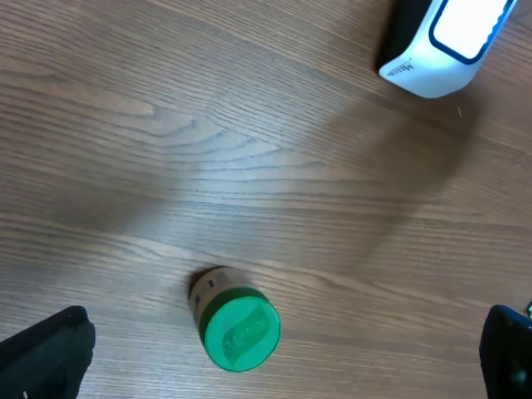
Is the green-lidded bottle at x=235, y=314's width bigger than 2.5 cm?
yes
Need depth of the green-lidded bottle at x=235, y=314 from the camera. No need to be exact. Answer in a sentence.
Looking through the camera, the green-lidded bottle at x=235, y=314 is about 0.29 m away.
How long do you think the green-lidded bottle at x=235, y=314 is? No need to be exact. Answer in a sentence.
Based on the photo, the length of the green-lidded bottle at x=235, y=314 is estimated at 0.10 m.
